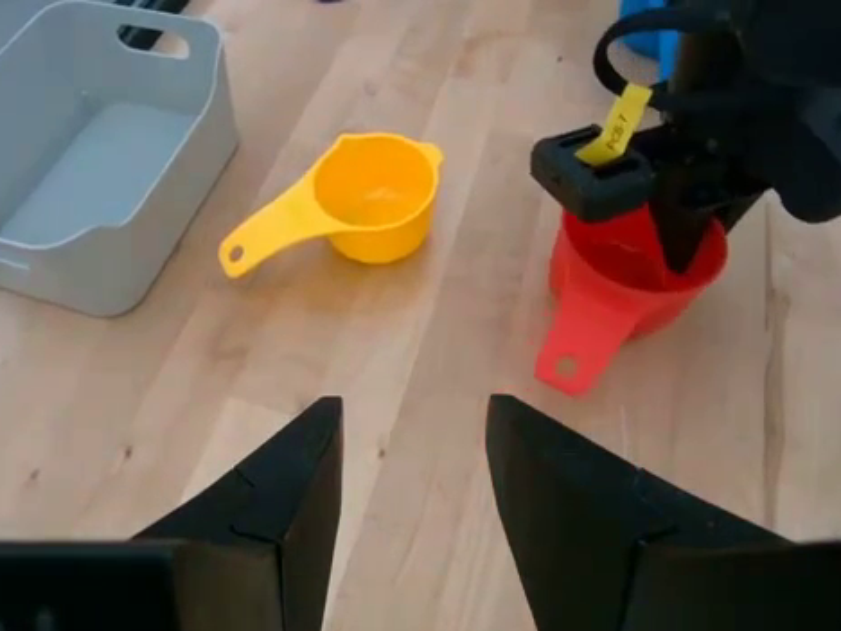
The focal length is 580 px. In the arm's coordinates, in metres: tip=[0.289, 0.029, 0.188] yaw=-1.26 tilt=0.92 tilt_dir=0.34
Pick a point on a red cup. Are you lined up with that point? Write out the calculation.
Red cup: at (622, 295)
Spot straight below the gripper: (401, 594)
Gap right in the image ≈ 0.110 m
Gap up in the image ≈ 0.124 m
Image right, in the arm's axes = (cos(yaw), sin(yaw)) = (cos(-1.26), sin(-1.26)) = (0.306, -0.952)
Image up, in the arm's axes = (-sin(yaw), cos(yaw)) = (0.952, 0.306)
Move = gap right × image right + gap up × image up = 0.110 × (0.306, -0.952) + 0.124 × (0.952, 0.306) = (0.152, -0.067) m
Goal = tip + move = (0.289, 0.029) + (0.152, -0.067) = (0.441, -0.038) m
Distance to move = √(0.152² + (-0.067)²) = 0.166 m
Lined up (within 0.02 m)? 0.166 ≥ 0.02, so no
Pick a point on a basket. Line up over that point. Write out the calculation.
Basket: at (51, 178)
Spot straight below the gripper: (401, 594)
Gap right in the image ≈ -0.247 m
Gap up in the image ≈ 0.277 m
Image right, in the arm's axes = (cos(yaw), sin(yaw)) = (cos(-1.26), sin(-1.26)) = (0.306, -0.952)
Image up, in the arm's axes = (-sin(yaw), cos(yaw)) = (0.952, 0.306)
Move = gap right × image right + gap up × image up = -0.247 × (0.306, -0.952) + 0.277 × (0.952, 0.306) = (0.188, 0.320) m
Goal = tip + move = (0.289, 0.029) + (0.188, 0.320) = (0.477, 0.349) m
Distance to move = √(0.188² + 0.320²) = 0.371 m
Already lined up (within 0.02 m)? 0.371 ≥ 0.02, so no
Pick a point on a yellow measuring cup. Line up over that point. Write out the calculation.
Yellow measuring cup: at (358, 200)
Spot straight below the gripper: (401, 594)
Gap right in the image ≈ -0.022 m
Gap up in the image ≈ 0.238 m
Image right, in the arm's axes = (cos(yaw), sin(yaw)) = (cos(-1.26), sin(-1.26)) = (0.306, -0.952)
Image up, in the arm's axes = (-sin(yaw), cos(yaw)) = (0.952, 0.306)
Move = gap right × image right + gap up × image up = -0.022 × (0.306, -0.952) + 0.238 × (0.952, 0.306) = (0.220, 0.094) m
Goal = tip + move = (0.289, 0.029) + (0.220, 0.094) = (0.509, 0.123) m
Distance to move = √(0.220² + 0.094²) = 0.239 m
Already lined up (within 0.02 m)? 0.239 ≥ 0.02, so no
